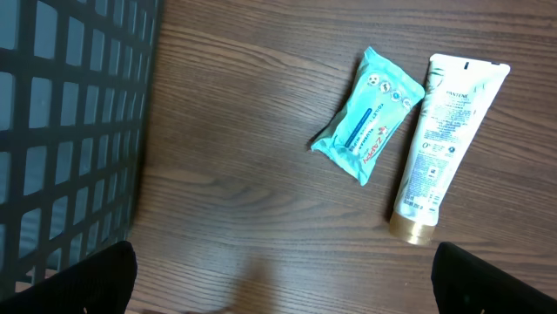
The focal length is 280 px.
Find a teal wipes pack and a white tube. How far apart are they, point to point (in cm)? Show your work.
Teal wipes pack: pixel (387, 92), depth ≈ 30.3 cm
White tube: pixel (465, 79), depth ≈ 31.6 cm
Gap across the image ≈ 9.5 cm
Depth gap = 31.6 - 30.3 = 1.3 cm
Distance = sqrt(gap across the image^2 + depth gap^2) = sqrt(9.5^2 + 1.3^2) = 9.6 cm
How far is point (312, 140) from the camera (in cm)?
34.2
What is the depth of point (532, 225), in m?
0.358
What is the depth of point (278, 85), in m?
0.331
